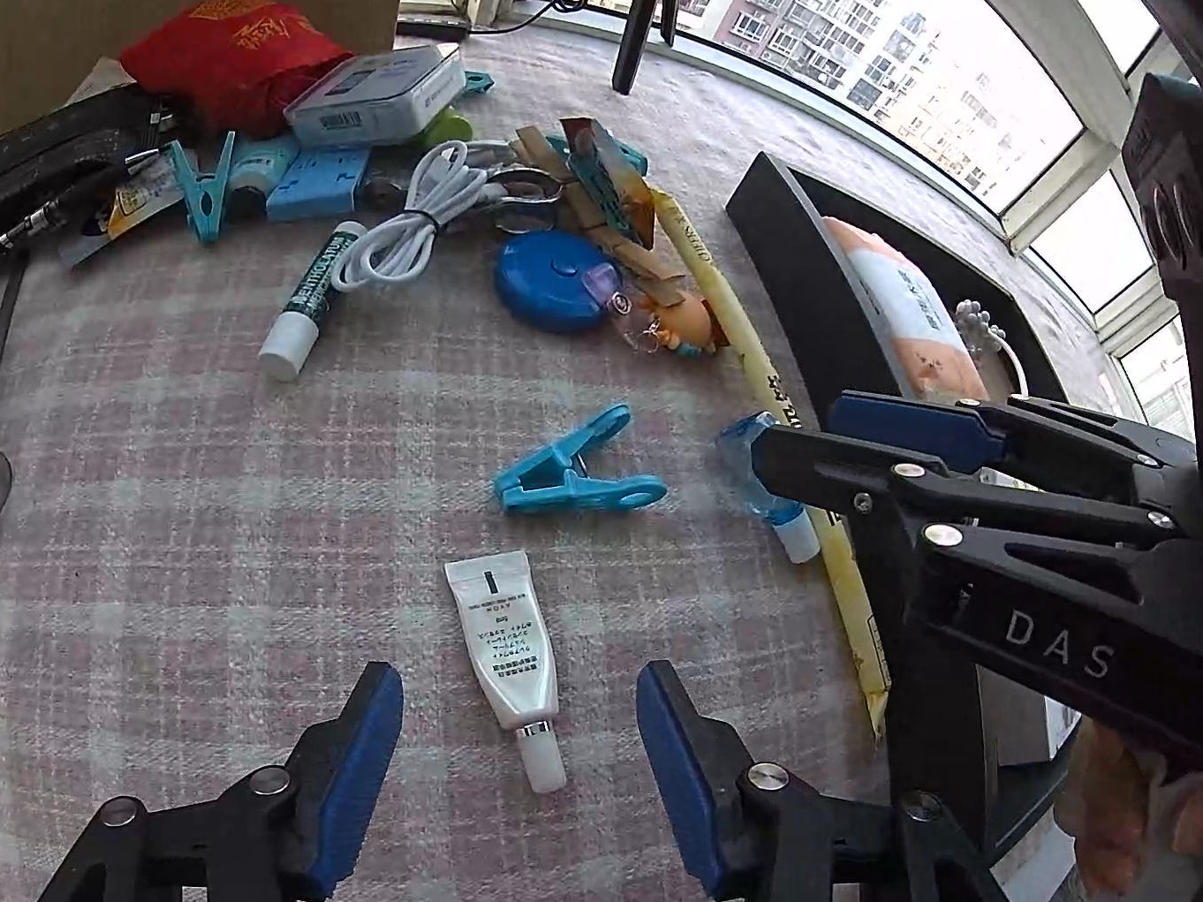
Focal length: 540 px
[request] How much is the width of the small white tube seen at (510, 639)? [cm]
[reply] 2.1
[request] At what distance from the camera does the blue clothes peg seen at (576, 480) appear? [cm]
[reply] 15.9
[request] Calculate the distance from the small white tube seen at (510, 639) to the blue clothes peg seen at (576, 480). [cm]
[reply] 5.0
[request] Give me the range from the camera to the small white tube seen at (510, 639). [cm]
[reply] 14.6
